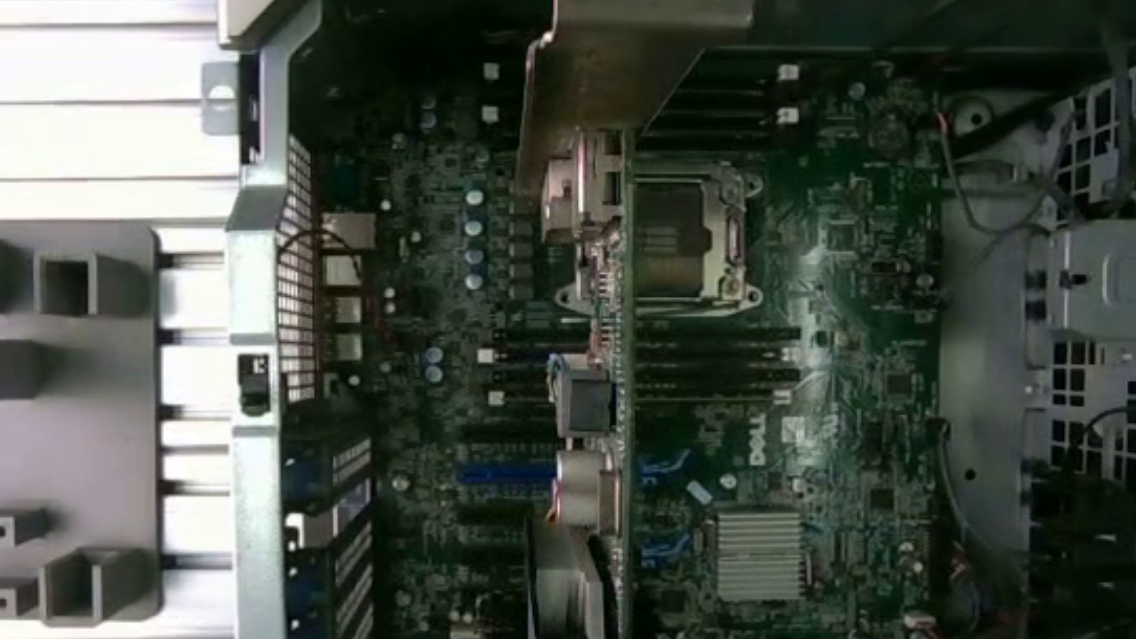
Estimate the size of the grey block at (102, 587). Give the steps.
True span ≈ 4.9 cm
Edge pixels: (40, 587), (145, 587)
Apparent span = 145 - 40 = 105 px
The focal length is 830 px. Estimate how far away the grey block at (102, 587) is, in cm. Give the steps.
Distance = focal length · true span / apparent span = 830 · 4.9 / 105 = 38.7 cm
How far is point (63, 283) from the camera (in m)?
0.397
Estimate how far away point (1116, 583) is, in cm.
34.5
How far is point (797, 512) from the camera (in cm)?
41.7
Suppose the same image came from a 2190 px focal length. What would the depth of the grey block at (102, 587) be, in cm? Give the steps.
Distance = focal length · true span / apparent span = 2190 · 4.9 / 105 = 102.2 cm
